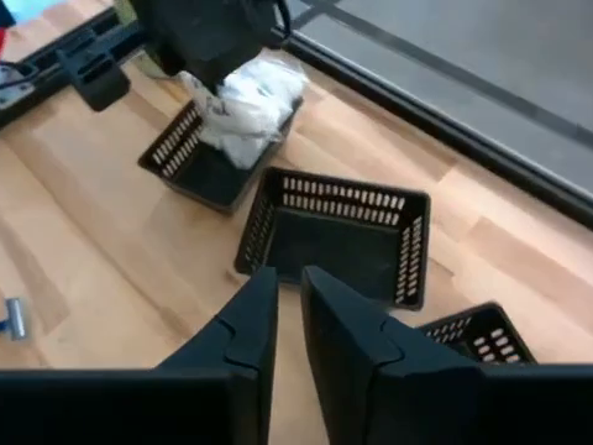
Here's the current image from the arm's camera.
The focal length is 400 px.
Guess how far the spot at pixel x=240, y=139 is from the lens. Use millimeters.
About 420 mm
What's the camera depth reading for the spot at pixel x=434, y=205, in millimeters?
About 433 mm
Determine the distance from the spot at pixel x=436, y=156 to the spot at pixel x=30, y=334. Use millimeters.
About 460 mm
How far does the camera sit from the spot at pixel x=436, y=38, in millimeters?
About 1898 mm
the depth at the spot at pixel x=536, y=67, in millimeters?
About 1804 mm
